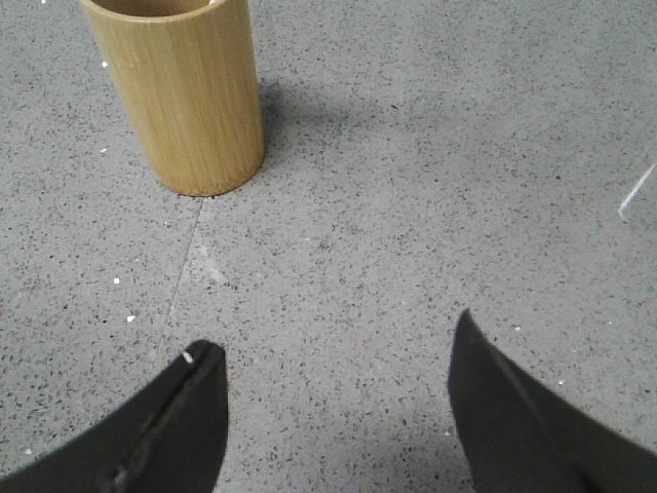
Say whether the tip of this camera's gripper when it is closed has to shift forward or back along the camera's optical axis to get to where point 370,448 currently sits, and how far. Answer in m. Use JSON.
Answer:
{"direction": "forward", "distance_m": 0.138}

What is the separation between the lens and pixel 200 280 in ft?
0.998

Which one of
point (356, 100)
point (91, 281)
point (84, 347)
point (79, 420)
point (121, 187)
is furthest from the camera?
point (356, 100)

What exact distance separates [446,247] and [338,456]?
14.0 cm

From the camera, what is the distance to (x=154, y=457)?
0.075 metres

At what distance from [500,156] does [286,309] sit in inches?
7.39

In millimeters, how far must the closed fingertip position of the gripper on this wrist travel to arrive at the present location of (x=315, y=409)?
159

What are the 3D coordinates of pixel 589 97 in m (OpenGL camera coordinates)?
(0.203, 0.106, -0.392)

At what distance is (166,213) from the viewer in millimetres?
331

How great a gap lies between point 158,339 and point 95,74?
237 mm

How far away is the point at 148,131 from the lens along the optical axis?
29.2cm

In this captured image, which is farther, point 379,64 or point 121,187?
point 379,64

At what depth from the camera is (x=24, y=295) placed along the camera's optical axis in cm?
29.8

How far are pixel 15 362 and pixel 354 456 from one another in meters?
0.189

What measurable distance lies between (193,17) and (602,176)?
11.09 inches

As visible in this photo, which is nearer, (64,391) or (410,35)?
(64,391)

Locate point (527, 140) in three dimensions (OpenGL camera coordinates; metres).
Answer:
(0.145, 0.068, -0.367)

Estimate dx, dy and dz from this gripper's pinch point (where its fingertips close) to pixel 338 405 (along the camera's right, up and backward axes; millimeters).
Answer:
(4, -57, -149)

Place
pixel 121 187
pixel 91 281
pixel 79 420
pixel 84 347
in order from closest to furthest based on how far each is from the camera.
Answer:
1. pixel 79 420
2. pixel 84 347
3. pixel 91 281
4. pixel 121 187

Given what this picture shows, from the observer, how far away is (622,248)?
0.318 m

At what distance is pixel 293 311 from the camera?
0.294m

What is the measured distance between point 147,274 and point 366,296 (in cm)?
13.3

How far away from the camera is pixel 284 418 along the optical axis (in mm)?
262

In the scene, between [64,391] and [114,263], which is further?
[114,263]

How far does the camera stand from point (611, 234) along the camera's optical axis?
323mm

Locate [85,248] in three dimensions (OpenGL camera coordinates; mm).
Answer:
(-149, -8, -316)

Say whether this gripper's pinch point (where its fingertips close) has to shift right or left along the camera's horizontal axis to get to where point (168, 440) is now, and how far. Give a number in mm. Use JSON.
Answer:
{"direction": "left", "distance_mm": 28}
